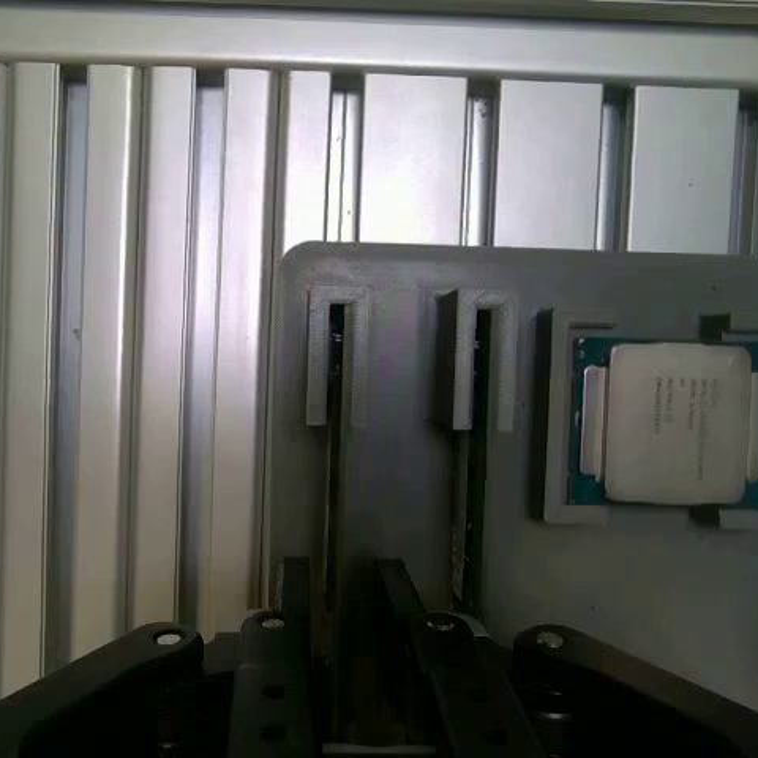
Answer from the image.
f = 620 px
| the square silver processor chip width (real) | 0.037 meters |
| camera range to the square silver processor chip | 0.161 meters |
